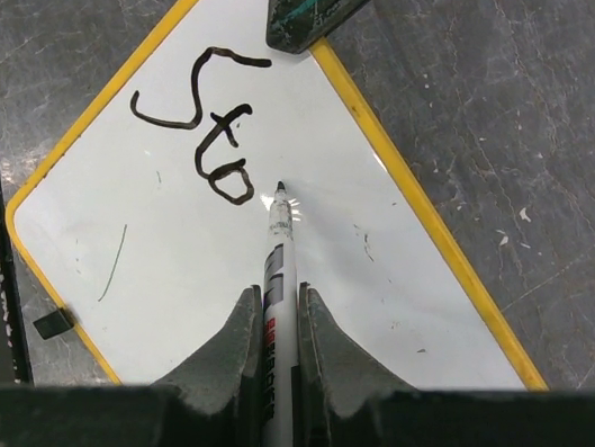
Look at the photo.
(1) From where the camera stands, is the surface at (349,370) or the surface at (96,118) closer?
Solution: The surface at (349,370) is the nearer one.
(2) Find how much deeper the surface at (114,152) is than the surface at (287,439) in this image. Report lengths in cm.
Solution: About 12.8cm.
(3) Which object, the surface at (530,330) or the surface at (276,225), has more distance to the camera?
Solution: the surface at (530,330)
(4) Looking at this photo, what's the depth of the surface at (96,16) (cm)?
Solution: 31.6cm or so.
